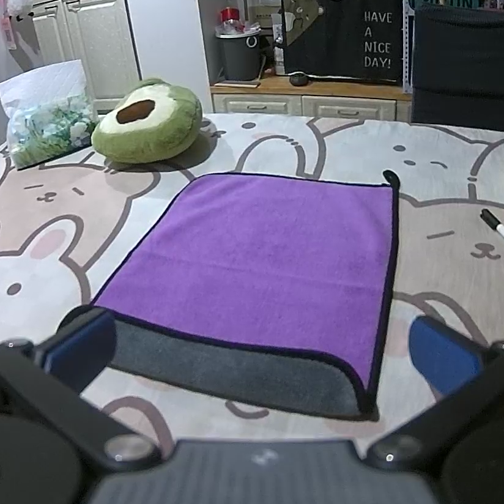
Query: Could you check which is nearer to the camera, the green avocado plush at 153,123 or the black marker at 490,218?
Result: black marker
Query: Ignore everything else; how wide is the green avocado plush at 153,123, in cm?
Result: 16.7
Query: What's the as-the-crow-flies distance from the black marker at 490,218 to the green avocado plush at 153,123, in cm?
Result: 48.5
